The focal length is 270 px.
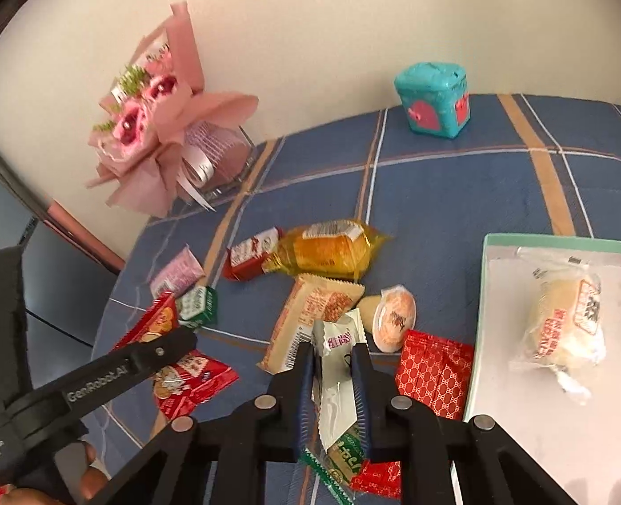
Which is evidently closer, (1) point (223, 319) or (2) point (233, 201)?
(1) point (223, 319)

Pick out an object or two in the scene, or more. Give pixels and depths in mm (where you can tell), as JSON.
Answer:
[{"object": "soft wrapped bun", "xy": [560, 320], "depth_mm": 101}, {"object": "pink paper bouquet", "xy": [155, 120], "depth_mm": 261}, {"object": "thin white packet", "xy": [338, 391], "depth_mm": 112}, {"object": "long orange wafer pack", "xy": [311, 320]}, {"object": "tray", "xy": [484, 311], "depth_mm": 153}, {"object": "teal toy box", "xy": [433, 98], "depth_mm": 260}]

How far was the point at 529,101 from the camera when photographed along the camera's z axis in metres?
0.268

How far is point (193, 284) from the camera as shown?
374 millimetres

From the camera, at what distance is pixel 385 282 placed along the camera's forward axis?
0.761ft

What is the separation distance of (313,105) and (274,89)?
7.7 cm

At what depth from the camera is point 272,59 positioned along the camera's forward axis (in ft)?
1.237

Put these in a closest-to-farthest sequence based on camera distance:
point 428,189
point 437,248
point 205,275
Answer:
point 437,248, point 428,189, point 205,275

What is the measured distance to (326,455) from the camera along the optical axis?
5.96 inches

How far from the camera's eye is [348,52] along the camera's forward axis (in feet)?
1.126

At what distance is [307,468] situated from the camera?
16.6 centimetres

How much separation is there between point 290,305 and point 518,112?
39.8 centimetres

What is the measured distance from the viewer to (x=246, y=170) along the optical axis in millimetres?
490

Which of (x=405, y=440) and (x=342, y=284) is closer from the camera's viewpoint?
(x=405, y=440)

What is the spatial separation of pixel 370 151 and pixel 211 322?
0.302 meters

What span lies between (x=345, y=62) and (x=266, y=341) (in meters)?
0.417

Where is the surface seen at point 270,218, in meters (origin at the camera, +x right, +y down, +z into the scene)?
(-0.055, -0.046, 0.365)

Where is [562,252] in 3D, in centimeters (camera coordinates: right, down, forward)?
(19.7, -0.6, 14.6)
